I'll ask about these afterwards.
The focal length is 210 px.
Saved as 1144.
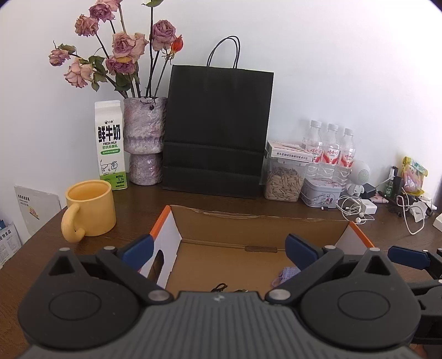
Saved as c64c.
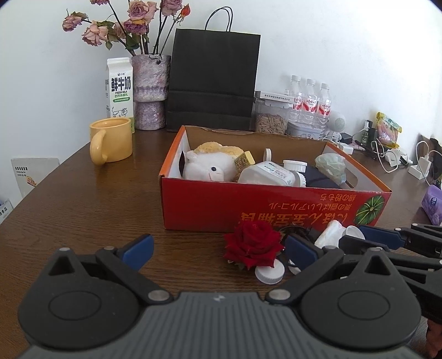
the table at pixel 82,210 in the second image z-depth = 247 mm.
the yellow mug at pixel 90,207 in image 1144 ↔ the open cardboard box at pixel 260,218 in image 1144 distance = 286 mm.
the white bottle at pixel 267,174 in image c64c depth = 269 mm.
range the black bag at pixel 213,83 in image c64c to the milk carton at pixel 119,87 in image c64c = 269 mm.
